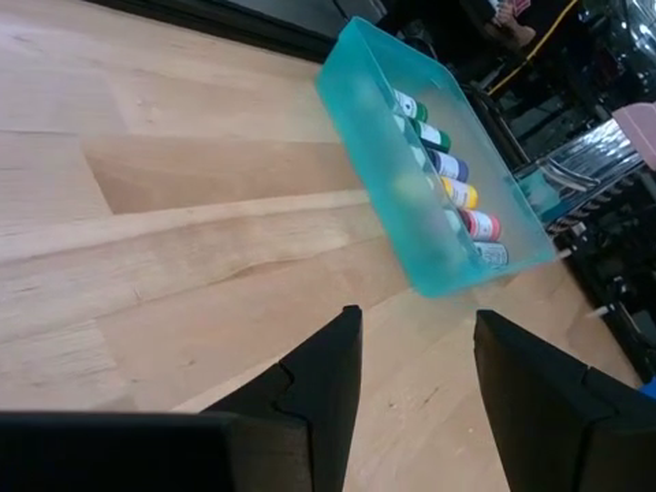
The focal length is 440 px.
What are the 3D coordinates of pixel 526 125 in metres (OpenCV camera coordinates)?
(1.624, -0.989, 3.458)

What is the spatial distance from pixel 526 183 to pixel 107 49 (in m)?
0.507

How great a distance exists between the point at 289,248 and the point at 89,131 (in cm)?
12.3

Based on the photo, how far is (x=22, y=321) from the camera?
0.579 feet

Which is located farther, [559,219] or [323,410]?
[559,219]

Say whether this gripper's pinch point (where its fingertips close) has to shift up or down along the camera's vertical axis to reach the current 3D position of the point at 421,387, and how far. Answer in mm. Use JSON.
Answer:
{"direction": "down", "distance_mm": 78}

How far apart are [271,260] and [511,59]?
237.6cm

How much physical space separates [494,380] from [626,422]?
3.6 centimetres

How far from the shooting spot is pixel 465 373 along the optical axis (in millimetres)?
344

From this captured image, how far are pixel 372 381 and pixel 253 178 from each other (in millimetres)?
152

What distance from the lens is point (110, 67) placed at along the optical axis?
0.268 metres

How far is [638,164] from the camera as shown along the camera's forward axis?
19.80 inches

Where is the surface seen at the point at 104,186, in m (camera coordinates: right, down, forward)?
(-0.108, -0.029, 0.227)

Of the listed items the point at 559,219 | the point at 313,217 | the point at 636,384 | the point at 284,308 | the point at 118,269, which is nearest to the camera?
the point at 118,269

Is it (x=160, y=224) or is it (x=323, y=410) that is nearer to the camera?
(x=323, y=410)

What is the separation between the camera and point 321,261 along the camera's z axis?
0.301m

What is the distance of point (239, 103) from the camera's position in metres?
0.330

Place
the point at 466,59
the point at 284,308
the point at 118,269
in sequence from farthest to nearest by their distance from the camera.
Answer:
the point at 466,59 > the point at 284,308 > the point at 118,269

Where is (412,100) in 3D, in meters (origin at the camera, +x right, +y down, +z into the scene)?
(0.090, -0.155, 0.465)

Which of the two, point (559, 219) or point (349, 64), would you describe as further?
point (559, 219)

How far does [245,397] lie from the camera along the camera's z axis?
64 millimetres

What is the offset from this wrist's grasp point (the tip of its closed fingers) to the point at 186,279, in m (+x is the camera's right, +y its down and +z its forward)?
(-0.092, -0.003, 0.122)

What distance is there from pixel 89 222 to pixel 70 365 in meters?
0.067

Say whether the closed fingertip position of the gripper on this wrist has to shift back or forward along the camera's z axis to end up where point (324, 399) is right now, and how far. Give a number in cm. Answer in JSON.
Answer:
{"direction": "back", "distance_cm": 4.4}

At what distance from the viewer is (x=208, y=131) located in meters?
0.295

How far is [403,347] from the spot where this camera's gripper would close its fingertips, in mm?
212

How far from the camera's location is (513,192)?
1.535ft
